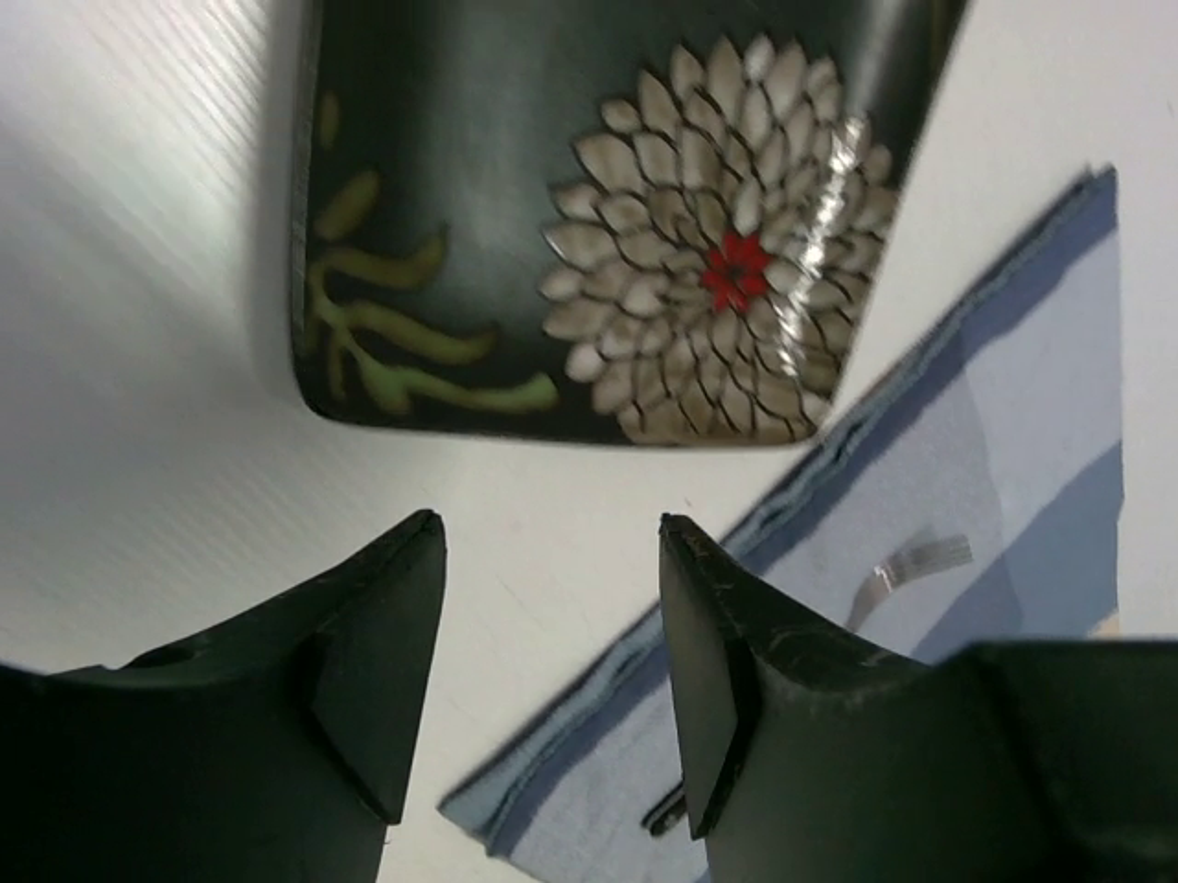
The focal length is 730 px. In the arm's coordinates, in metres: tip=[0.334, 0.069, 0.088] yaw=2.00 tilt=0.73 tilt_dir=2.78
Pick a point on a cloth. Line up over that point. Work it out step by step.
Cloth: pixel (987, 442)
Spot straight below the gripper: (446, 445)
Gap right in the image ≈ 0.298 m
Gap up in the image ≈ -0.067 m
Image right, in the arm's axes = (cos(yaw), sin(yaw)) = (cos(2.00), sin(2.00)) = (-0.416, 0.909)
Image up, in the arm's axes = (-sin(yaw), cos(yaw)) = (-0.909, -0.416)
Move = gap right × image right + gap up × image up = 0.298 × (-0.416, 0.909) + (-0.067) × (-0.909, -0.416) = (-0.063, 0.299) m
New position = tip + move = (0.334, 0.069) + (-0.063, 0.299) = (0.271, 0.368) m
Distance to move = √((-0.063)² + 0.299²) = 0.306 m
Lined up before moving (within 0.02 m)? 0.306 ≥ 0.02, so no
